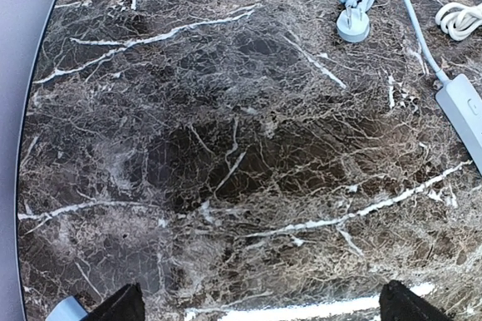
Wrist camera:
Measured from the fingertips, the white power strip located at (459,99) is 11 inches away.
